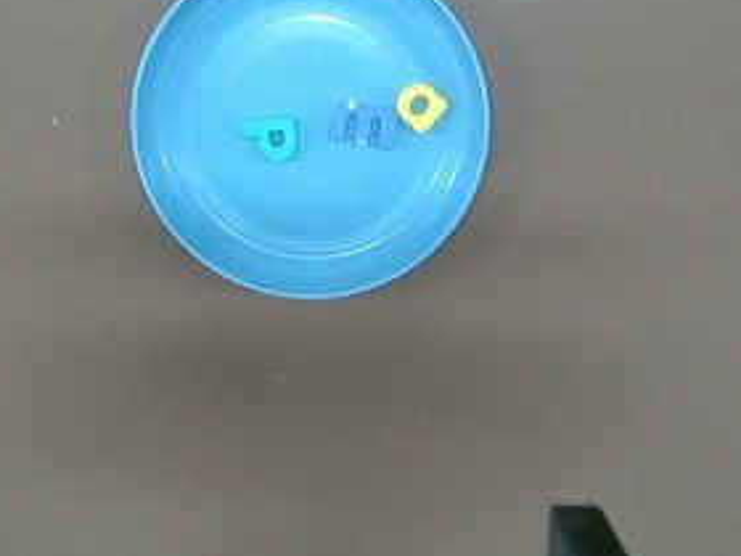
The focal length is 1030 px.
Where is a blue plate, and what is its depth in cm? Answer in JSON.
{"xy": [308, 239], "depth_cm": 58.8}
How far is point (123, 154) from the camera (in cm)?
59.7
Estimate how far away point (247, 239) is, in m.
0.587
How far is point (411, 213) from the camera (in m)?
0.581
